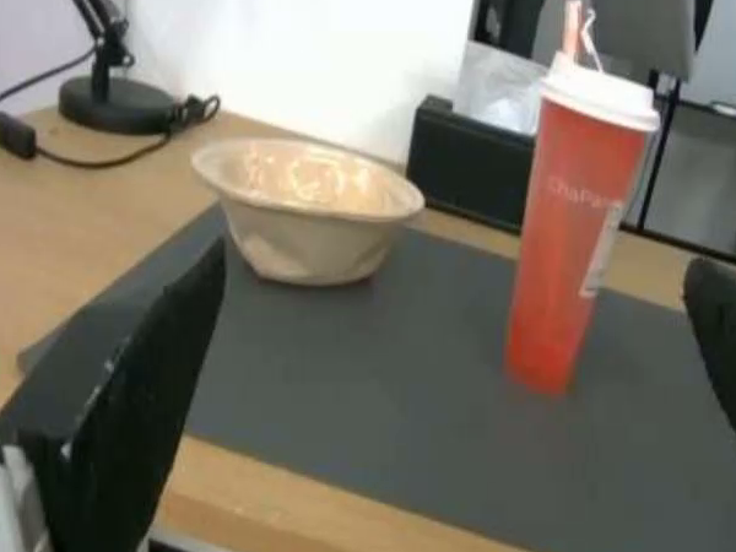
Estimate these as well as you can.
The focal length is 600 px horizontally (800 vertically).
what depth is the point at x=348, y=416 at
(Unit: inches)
15.8 in.
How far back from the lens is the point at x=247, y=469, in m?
I'd estimate 0.349 m.
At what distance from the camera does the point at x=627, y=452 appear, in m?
About 0.424 m from the camera.
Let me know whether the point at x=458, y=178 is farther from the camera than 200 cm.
No.
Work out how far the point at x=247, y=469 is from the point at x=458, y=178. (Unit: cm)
Roughly 49.6 cm in a straight line.
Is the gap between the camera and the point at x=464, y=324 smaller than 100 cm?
Yes.
